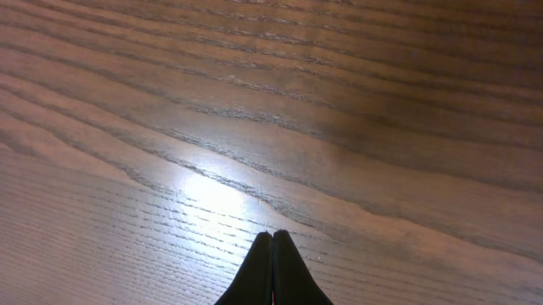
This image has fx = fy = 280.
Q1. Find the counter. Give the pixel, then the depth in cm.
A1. (340, 101), 12 cm

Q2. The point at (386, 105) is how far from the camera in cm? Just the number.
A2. 12

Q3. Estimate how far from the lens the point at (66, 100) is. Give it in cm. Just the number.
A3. 15

